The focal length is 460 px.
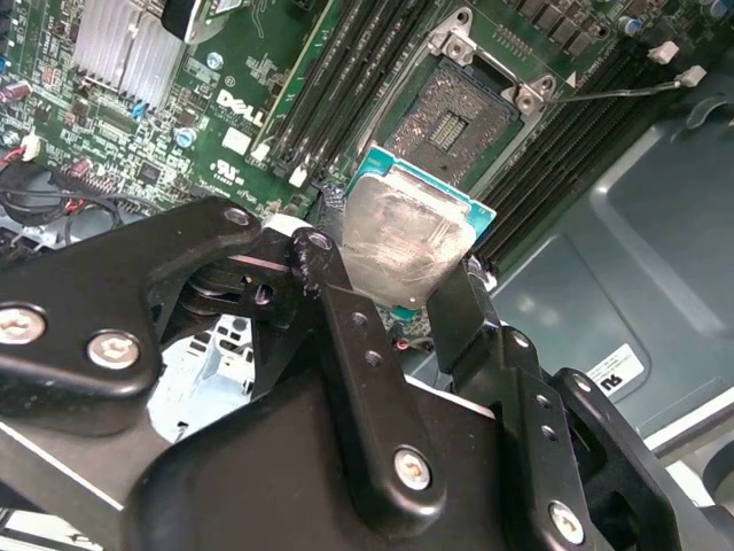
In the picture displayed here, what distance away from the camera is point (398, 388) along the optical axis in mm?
75

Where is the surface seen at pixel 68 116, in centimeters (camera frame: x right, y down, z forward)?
(-16.1, -8.5, 24.5)

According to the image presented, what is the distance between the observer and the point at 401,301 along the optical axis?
0.158 meters

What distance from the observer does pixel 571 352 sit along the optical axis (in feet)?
0.738

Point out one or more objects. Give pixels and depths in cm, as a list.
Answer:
- cpu (407,235): 14.3 cm

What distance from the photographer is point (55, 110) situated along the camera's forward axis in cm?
24.4

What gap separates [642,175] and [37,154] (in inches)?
13.31

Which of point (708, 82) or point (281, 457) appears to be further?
point (708, 82)

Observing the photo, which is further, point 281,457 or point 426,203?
point 426,203

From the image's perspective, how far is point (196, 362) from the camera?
303 millimetres

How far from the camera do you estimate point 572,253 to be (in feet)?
0.842

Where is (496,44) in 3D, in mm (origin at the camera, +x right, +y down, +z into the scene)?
(65, -113, 222)

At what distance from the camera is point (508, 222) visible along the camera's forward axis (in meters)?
0.277

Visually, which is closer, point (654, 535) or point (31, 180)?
point (654, 535)

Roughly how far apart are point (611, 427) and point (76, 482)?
0.102m

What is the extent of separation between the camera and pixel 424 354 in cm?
34.2

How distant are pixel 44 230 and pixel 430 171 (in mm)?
233

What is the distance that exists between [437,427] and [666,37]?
22.8 cm
